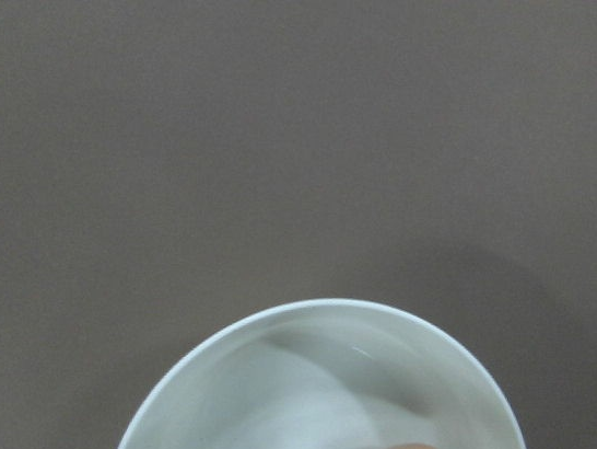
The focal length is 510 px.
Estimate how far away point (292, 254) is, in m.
0.18
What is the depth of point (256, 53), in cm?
18.3
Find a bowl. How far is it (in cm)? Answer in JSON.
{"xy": [249, 435], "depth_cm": 17.5}
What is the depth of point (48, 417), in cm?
16.7
